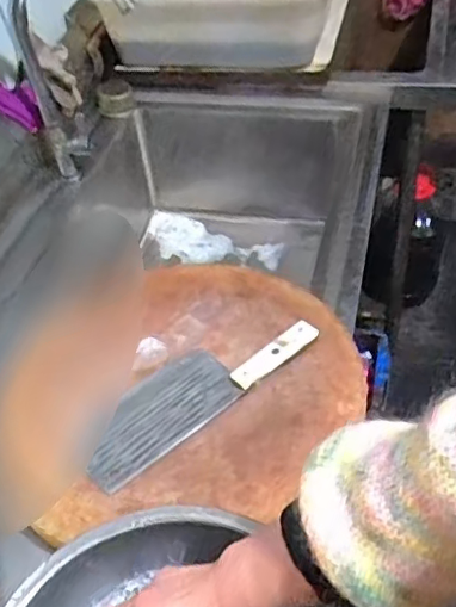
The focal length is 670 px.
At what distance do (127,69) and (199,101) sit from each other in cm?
16.7

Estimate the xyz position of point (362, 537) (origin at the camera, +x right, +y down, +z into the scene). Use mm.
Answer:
(79, 137, 384)

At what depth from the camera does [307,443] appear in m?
0.68

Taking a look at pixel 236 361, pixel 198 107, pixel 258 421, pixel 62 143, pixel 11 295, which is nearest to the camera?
pixel 258 421

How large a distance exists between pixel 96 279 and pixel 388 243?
3.916 feet

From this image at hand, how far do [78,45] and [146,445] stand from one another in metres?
0.89

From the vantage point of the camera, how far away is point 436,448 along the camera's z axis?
14.08 inches

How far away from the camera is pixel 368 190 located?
1.05m

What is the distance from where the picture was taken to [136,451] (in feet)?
2.29

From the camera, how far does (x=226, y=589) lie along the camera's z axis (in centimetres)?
46.4

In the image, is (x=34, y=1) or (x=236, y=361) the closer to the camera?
(x=236, y=361)

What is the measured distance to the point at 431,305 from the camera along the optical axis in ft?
6.14

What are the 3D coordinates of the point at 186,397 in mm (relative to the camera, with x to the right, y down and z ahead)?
(-45, 104, 737)

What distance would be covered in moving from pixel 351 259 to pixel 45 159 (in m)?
0.54

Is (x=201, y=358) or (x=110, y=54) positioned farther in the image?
(x=110, y=54)

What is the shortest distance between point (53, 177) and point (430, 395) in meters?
1.15

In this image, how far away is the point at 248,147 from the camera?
1316 millimetres

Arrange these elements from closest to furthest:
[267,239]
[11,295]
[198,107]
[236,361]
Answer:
[236,361]
[11,295]
[198,107]
[267,239]

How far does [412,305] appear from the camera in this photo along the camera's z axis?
1.88m

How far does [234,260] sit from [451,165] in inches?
53.49

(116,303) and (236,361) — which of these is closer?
(236,361)

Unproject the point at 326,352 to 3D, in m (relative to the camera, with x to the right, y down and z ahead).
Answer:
(0.112, 0.056, 0.764)

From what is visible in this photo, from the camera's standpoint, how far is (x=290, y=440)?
2.239 ft
